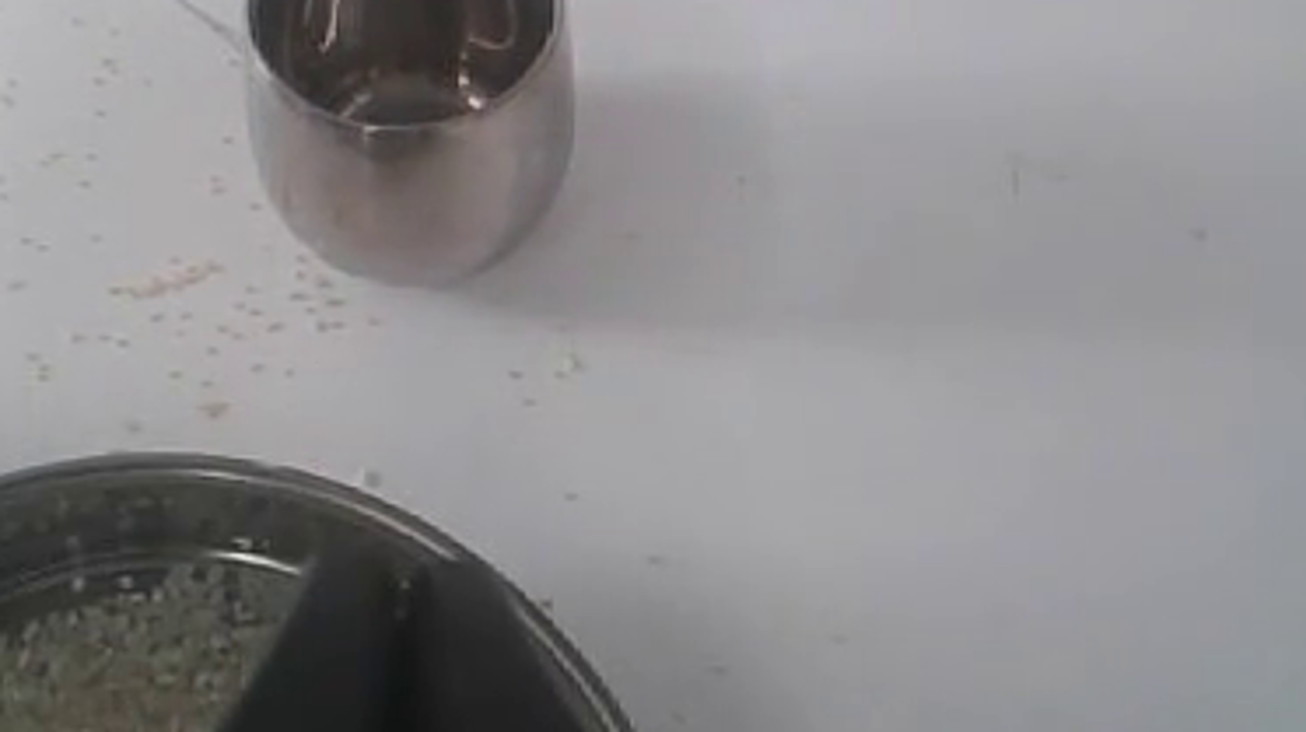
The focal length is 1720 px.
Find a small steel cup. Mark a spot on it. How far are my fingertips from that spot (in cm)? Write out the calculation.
Where the fingertips would meet: at (401, 699), depth ≈ 12.0 cm
Small steel cup: at (407, 15), depth ≈ 40.8 cm
Ahead = object depth - fingertip depth = 40.8 - 12.0 = 28.8 cm
Right of the fingertips ≈ 0.0 cm
Down from the fingertips ≈ -8.5 cm
Distance = √(ahead² + right² + down²) = √(28.8² + 0.0² + (-8.5)²) = 30.0 cm
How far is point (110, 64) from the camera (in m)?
0.46
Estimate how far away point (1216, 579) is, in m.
0.37
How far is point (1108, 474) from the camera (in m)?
0.38
